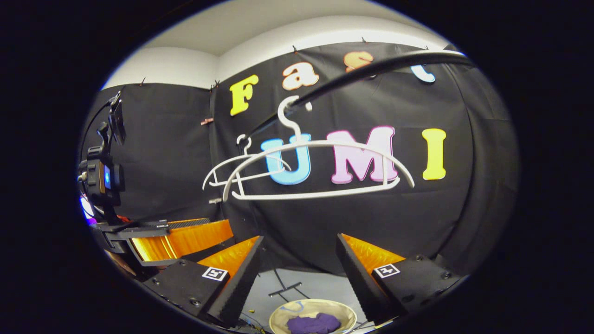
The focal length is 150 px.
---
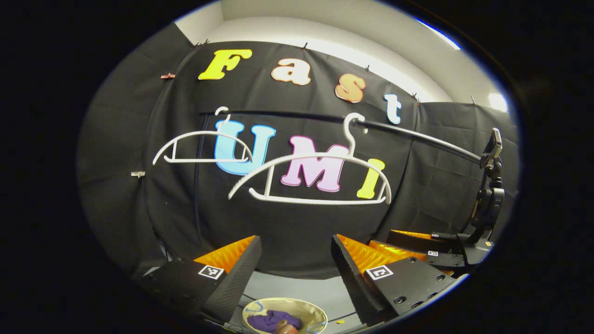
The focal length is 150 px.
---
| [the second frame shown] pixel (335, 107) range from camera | 26.8in. |
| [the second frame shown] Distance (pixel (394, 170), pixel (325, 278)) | 35.5in. |
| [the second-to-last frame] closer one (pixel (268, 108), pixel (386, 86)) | Pixel (386, 86). |
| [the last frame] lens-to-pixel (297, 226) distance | 27.6in. |
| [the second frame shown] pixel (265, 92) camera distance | 24.4in. |
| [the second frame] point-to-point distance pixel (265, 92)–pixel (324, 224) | 31.7in. |
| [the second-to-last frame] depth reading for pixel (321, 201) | 29.4in. |
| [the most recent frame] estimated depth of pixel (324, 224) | 27.8in. |
